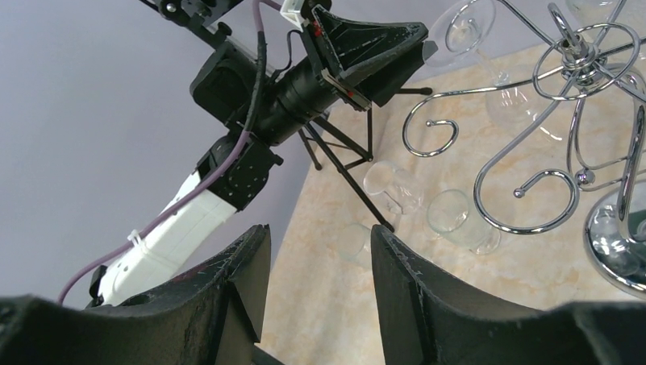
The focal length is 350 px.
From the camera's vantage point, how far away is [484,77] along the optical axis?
0.70 m

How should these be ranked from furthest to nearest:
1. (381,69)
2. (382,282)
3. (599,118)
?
(599,118) → (381,69) → (382,282)

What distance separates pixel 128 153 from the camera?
0.78 metres

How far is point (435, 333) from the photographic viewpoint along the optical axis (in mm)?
61

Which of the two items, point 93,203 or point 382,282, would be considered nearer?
point 382,282

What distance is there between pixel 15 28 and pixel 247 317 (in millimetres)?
861

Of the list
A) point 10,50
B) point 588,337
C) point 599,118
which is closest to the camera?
point 588,337

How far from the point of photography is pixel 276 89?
358 mm

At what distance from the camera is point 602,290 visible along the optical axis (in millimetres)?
413

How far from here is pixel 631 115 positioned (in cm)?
47.4

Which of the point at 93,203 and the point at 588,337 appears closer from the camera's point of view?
the point at 588,337

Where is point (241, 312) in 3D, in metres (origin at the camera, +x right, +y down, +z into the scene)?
(-0.022, 0.036, 0.095)

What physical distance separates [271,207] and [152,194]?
31.7 cm

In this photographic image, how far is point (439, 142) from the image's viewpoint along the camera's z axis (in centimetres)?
70.7

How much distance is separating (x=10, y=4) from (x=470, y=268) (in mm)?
955

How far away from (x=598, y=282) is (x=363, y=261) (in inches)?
15.28

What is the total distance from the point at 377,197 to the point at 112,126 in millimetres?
609

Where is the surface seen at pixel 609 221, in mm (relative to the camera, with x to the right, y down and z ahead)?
(354, 49, 420)

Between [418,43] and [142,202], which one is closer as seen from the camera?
[418,43]

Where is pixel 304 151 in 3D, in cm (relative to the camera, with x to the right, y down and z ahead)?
(-5.7, -9.7, 107.8)

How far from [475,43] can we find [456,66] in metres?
0.53

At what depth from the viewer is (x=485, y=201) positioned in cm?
57.5

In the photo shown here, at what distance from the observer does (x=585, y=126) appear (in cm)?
51.3
